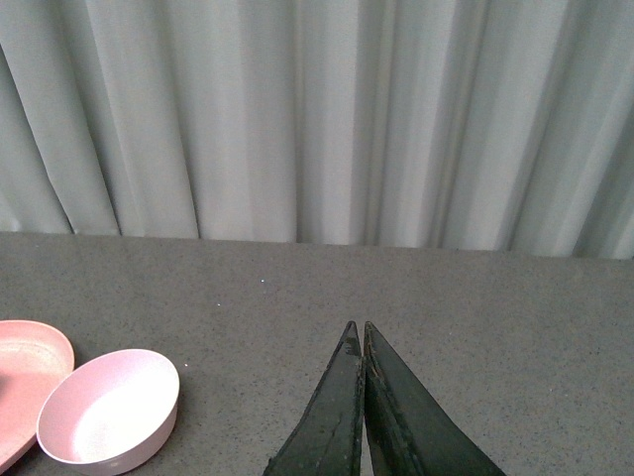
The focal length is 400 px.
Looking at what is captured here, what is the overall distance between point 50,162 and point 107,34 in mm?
230

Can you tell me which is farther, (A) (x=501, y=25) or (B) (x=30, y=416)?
(A) (x=501, y=25)

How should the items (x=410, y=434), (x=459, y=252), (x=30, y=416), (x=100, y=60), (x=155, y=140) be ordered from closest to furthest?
(x=410, y=434), (x=30, y=416), (x=100, y=60), (x=155, y=140), (x=459, y=252)

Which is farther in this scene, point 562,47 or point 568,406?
point 562,47

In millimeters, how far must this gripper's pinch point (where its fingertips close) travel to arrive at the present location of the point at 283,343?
404

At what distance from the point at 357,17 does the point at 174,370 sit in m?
0.483

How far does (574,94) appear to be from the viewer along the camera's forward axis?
58.5 centimetres

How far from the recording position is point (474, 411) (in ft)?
1.344

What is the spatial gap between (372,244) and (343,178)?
163 mm

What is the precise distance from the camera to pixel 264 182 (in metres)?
0.642

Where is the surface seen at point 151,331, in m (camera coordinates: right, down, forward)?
(-0.214, 0.114, 0.505)

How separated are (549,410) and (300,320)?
0.978 ft

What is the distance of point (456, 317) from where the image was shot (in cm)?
53.2

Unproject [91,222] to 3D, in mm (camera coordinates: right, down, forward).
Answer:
(-397, -36, 688)

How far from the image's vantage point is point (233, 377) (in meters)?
0.445

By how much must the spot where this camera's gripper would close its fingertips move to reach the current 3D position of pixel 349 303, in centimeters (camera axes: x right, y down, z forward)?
(3.6, 6.3, 45.3)

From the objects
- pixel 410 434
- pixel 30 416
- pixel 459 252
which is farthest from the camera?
pixel 459 252

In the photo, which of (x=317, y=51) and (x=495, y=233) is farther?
(x=495, y=233)

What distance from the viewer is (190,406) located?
16.25 inches

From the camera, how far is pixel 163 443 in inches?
14.88

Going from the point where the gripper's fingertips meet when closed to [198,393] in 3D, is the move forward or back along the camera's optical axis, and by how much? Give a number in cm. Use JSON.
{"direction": "forward", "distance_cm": 32.5}

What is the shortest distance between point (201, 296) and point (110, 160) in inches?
11.08

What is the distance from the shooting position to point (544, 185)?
2.182 feet

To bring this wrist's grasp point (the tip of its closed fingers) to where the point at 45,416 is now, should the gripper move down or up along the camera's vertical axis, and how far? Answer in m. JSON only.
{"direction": "down", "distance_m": 0.137}

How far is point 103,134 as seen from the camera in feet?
2.025

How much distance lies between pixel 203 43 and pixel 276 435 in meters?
0.503

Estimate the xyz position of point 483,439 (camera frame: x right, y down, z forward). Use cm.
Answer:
(16.3, 19.3, 38.4)
